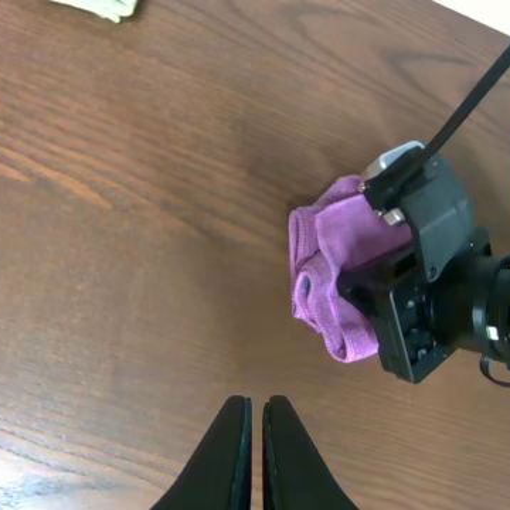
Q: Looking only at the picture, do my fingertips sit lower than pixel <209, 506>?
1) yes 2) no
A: 2
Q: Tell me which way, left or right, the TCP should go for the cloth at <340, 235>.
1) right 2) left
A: 1
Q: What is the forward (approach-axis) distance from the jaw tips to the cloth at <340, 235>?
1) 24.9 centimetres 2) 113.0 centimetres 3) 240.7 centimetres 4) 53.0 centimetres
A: 1
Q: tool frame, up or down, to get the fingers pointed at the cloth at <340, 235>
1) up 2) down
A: 2
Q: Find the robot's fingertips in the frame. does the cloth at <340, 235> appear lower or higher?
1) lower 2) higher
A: 2
